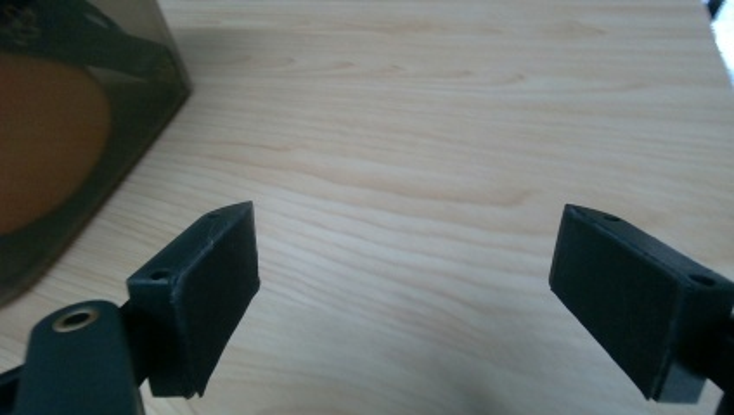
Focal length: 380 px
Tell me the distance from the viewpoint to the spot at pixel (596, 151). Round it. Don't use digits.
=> Nineteen centimetres
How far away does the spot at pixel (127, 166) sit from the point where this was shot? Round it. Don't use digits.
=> Twenty-three centimetres
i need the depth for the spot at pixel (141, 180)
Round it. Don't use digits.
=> Twenty-two centimetres
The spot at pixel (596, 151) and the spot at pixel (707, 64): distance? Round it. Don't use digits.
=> Ten centimetres
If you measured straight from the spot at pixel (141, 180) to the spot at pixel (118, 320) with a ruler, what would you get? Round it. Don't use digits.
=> Nineteen centimetres
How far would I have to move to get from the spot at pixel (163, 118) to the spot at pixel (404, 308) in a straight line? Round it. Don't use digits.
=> Twenty-one centimetres
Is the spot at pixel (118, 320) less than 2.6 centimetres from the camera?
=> No
